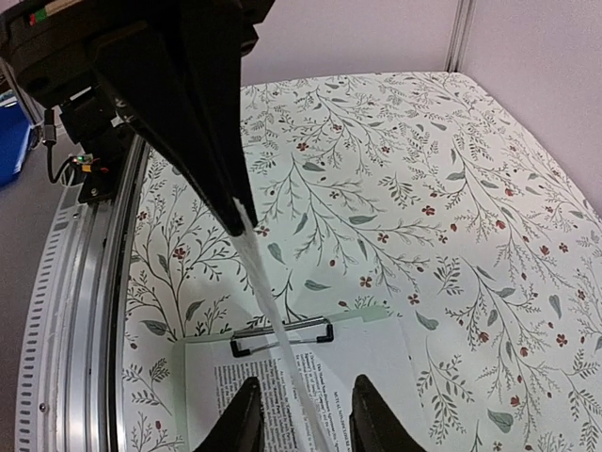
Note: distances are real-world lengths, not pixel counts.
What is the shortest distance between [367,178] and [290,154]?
118 mm

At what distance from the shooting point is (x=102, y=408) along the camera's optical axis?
242 millimetres

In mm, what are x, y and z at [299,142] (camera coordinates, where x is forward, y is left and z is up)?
(483, 5, 126)

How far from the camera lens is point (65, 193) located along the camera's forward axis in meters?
0.434

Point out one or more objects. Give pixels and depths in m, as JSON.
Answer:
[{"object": "pale green folder", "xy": [376, 314], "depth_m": 0.307}]

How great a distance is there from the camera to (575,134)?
1.338 feet

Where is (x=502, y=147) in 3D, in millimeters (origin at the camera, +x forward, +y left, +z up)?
(477, -351, 135)

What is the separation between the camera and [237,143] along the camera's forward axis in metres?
0.098

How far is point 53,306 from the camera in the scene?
0.309 metres

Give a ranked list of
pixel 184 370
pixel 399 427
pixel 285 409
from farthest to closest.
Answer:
pixel 184 370 → pixel 285 409 → pixel 399 427

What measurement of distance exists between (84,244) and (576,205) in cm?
74.7

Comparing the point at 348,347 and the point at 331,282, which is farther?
the point at 331,282

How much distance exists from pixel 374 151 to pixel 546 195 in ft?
0.957

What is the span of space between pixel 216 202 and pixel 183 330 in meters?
0.247

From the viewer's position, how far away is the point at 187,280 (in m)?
0.338

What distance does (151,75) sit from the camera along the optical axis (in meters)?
0.076

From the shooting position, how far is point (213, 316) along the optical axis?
31.0 cm

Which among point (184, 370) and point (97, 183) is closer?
point (184, 370)
